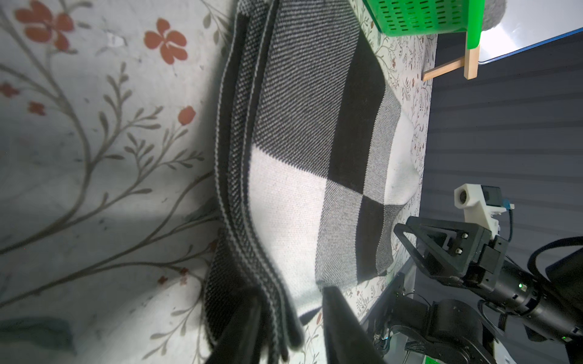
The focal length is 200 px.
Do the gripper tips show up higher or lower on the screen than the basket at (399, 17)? lower
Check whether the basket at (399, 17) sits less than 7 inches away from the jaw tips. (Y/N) N
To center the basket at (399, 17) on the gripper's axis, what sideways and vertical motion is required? 4.5 inches to the right, 5.3 inches up
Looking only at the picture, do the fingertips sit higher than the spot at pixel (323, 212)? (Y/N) N
